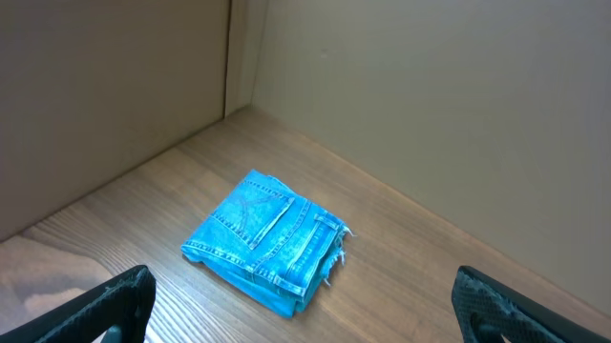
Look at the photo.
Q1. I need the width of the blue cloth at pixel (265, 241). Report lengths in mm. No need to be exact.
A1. About 237 mm.

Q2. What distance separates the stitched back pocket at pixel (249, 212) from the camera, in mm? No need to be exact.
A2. Roughly 580 mm.

